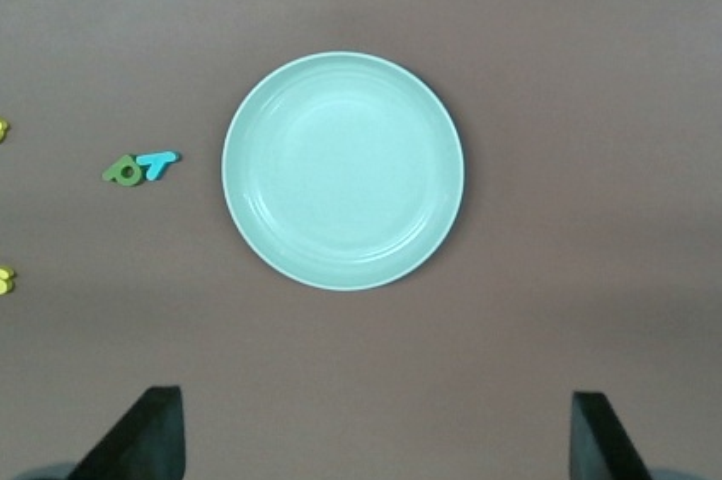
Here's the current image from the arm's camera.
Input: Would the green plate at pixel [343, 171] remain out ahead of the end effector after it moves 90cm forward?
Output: no
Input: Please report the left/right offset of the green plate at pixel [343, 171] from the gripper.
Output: 5.6cm to the left
